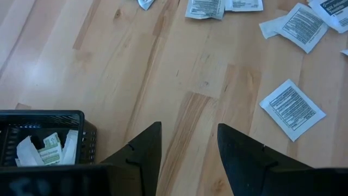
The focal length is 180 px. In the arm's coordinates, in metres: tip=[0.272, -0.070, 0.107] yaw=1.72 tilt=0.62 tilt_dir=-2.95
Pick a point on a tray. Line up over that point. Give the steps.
Tray: at (44, 135)
Where the gripper would land: (186, 139)
Error right in the picture ≈ -0.183 m
Error up in the picture ≈ 0.003 m
Picture right, in the arm's axes = (cos(yaw), sin(yaw)) = (cos(1.72), sin(1.72)) = (-0.149, 0.989)
Picture up, in the arm's axes = (-sin(yaw), cos(yaw)) = (-0.989, -0.149)
Move = error right * picture right + error up * picture up = -0.183 * (-0.149, 0.989) + 0.003 * (-0.989, -0.149) = (0.024, -0.181) m
Goal = tip + move = (0.272, -0.070) + (0.024, -0.181) = (0.296, -0.251) m
Distance to move = sqrt(0.024^2 + (-0.181)^2) = 0.183 m
Lined up to begin with (within 0.02 m)? 0.183 >= 0.02, so no
